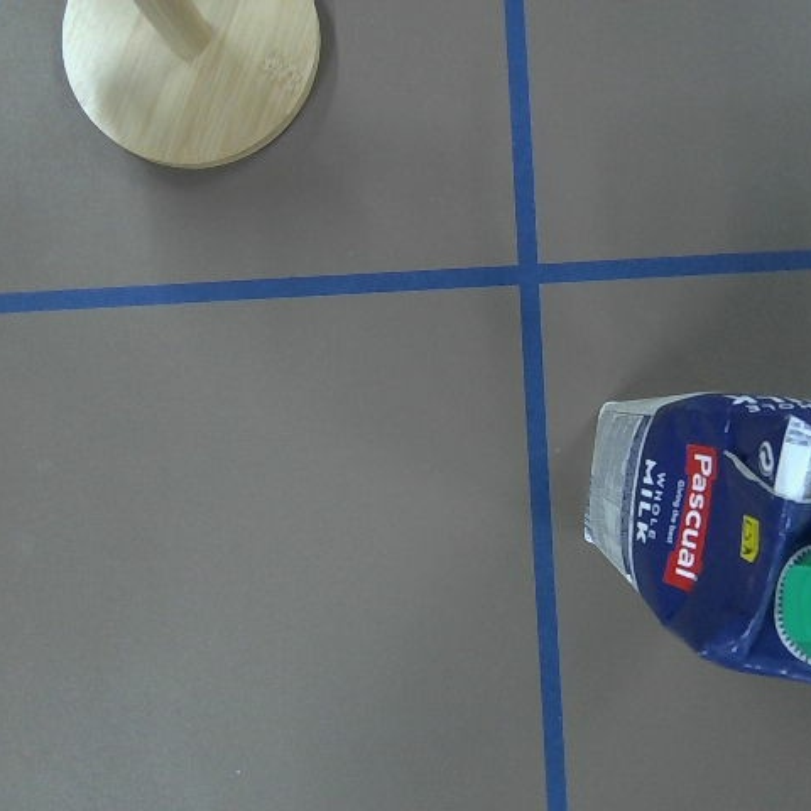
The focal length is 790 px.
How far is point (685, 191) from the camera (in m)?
0.39
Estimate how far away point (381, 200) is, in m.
0.40
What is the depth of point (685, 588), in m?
0.25
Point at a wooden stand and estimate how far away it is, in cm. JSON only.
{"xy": [193, 83], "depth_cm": 38.4}
